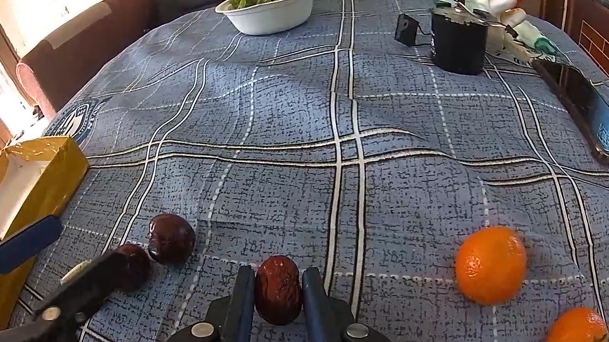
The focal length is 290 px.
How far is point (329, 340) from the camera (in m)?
0.073
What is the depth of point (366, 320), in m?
0.115
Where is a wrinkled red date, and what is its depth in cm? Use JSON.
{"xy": [277, 289], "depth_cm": 10.8}
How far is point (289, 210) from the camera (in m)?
0.159
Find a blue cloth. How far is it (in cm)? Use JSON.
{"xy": [373, 122], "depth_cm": 16.0}
